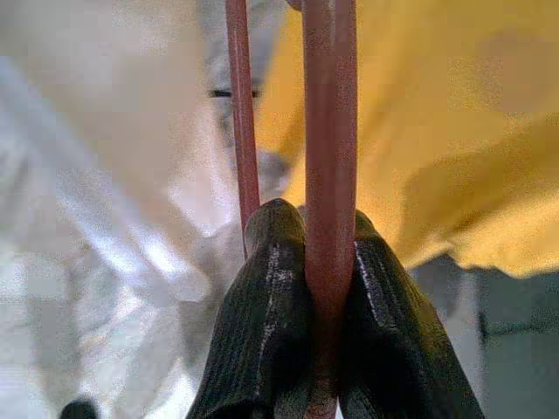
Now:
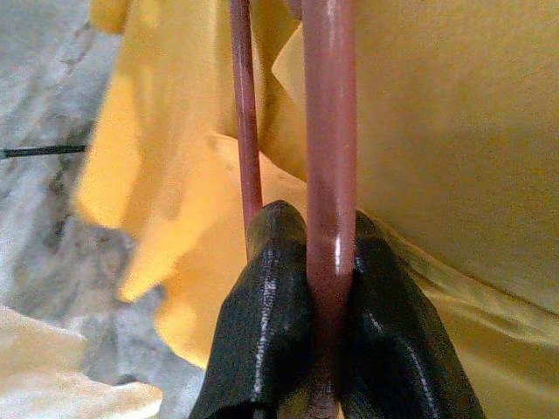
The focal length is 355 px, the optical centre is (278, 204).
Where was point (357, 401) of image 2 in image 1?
on the gripper
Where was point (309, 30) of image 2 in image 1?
moved
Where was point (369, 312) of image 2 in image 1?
on the gripper
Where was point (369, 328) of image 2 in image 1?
on the gripper
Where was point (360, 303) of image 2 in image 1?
on the gripper
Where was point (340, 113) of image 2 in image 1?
moved
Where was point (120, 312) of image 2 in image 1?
hidden
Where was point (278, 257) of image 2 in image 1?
on the gripper
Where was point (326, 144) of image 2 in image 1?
moved
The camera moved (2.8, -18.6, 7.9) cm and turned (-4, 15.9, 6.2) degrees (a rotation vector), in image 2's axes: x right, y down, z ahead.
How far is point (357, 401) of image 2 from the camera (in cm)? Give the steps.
Match in image 1: it moves with the camera, so can't triangulate
Depth ≈ 5.9 cm
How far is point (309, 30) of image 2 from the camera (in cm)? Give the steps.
Match in image 1: it moved, so can't triangulate
Depth ≈ 5.8 cm
